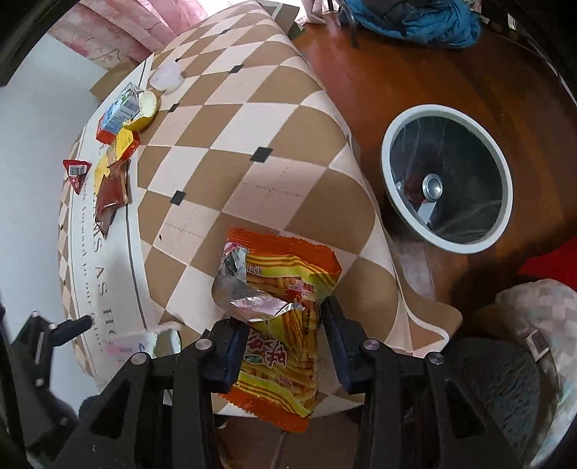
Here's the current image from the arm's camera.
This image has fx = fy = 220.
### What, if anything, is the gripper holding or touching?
The gripper appears to be holding a shiny red and yellow packet.

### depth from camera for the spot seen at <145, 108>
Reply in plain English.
As far as I can tell, the spot seen at <145, 108> is 198 mm from the camera.

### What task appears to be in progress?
Clearing rubbish from a table.

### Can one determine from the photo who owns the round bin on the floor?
No, the photo does not show who owns the bin.

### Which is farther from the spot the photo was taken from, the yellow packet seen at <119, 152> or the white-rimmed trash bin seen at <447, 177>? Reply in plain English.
In this photo, of the yellow packet seen at <119, 152> and the white-rimmed trash bin seen at <447, 177>, the more distant one is the white-rimmed trash bin.

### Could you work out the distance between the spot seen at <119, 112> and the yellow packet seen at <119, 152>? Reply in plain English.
As the crow flies, the spot seen at <119, 112> to the yellow packet seen at <119, 152> is 68 mm.

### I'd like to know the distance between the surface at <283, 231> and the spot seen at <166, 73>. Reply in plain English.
The estimated distance from the spot seen at <166, 73> to the surface at <283, 231> is 249 mm.

